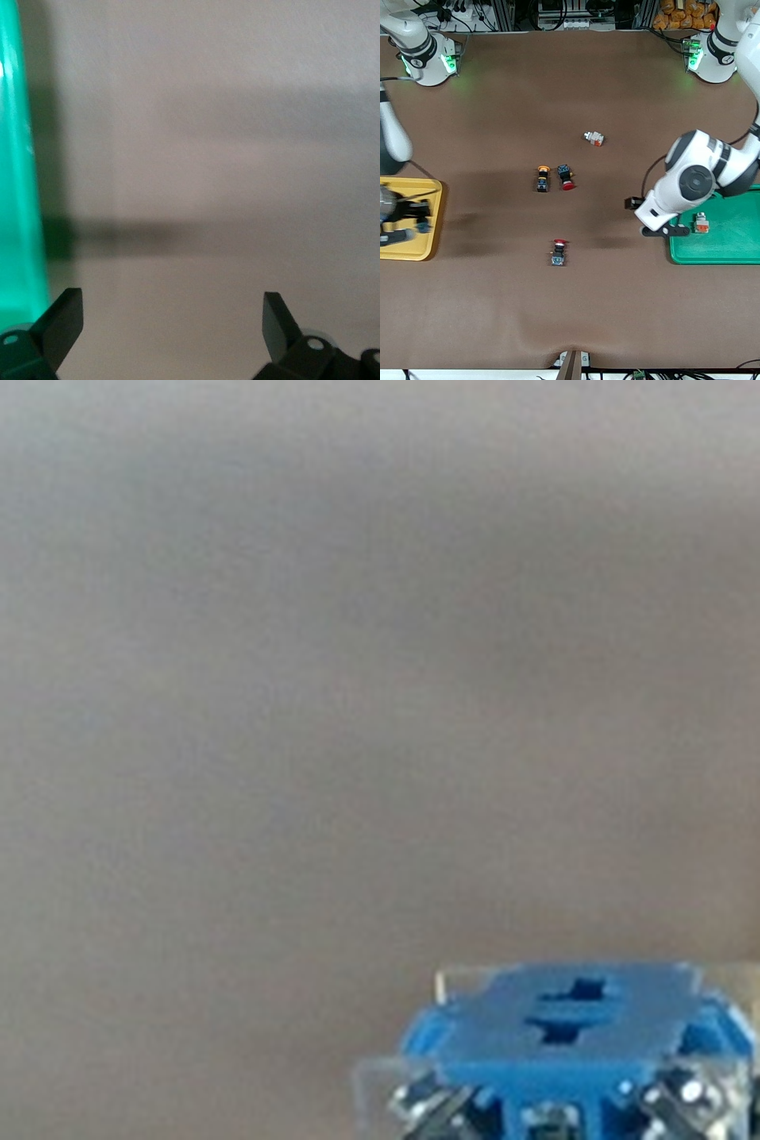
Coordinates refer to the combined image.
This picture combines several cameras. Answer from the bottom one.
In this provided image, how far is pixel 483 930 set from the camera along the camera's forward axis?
0.308 meters

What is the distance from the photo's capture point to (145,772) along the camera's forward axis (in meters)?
0.331

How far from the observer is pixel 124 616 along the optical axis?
0.327 metres

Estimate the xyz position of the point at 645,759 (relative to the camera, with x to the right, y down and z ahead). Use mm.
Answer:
(52, 0, 290)

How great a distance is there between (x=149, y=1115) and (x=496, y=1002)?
0.228m

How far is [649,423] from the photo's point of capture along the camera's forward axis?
280 mm

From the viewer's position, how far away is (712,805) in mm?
286

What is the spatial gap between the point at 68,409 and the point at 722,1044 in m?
0.238

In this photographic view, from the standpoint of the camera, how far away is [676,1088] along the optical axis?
11.5 cm

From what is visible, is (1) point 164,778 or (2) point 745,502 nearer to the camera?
(2) point 745,502

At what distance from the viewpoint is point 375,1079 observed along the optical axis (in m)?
0.124

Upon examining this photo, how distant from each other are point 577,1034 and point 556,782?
174 millimetres

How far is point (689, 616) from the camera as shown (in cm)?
28.3

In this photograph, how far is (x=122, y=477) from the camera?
32.2 cm

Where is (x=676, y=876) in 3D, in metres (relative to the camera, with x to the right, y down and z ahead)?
(0.058, 0.023, 0.291)

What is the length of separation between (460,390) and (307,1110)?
0.154 metres

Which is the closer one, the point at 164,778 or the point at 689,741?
the point at 689,741

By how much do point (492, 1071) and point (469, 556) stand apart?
191mm

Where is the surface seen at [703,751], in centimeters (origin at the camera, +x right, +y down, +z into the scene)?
(6.2, -0.2, 28.5)

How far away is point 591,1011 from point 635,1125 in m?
0.015
